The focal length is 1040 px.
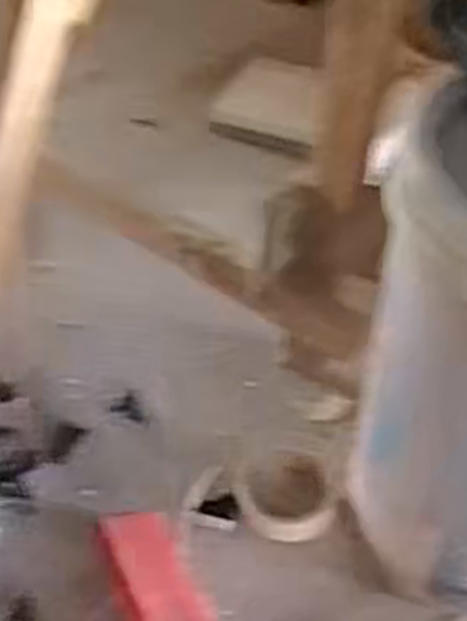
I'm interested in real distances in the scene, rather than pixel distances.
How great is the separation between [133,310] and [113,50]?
0.91 m

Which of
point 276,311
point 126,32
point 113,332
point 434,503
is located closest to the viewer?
point 434,503

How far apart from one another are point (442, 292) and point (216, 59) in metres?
1.35

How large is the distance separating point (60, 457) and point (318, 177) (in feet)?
1.12

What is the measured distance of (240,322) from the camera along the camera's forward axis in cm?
114.4

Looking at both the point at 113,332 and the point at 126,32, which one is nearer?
the point at 113,332

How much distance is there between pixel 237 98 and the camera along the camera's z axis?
141.5 centimetres

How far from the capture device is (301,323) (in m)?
1.00

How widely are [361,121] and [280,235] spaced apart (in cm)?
13.4

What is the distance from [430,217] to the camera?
682 millimetres

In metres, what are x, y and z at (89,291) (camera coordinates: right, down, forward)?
(-0.155, -0.020, 1.134)

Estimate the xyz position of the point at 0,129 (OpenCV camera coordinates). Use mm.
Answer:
(-173, -133, 796)

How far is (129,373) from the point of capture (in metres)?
1.15

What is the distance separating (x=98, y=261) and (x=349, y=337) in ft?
0.99

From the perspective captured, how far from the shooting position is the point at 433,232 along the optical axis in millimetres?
679

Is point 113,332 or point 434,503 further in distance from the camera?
point 113,332

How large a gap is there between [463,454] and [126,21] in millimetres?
1370

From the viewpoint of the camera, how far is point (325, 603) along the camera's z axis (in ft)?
2.87

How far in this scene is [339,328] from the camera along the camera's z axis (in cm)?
99.0

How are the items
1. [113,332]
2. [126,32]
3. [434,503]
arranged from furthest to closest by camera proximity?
[126,32]
[113,332]
[434,503]

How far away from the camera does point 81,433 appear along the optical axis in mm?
953

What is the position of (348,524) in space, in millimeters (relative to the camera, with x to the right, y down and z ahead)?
(100, 188, 895)

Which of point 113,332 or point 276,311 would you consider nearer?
point 276,311
